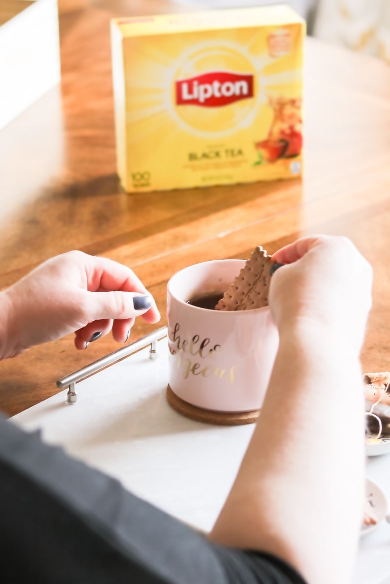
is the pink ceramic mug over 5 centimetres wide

yep

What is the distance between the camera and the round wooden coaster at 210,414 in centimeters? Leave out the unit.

96.0

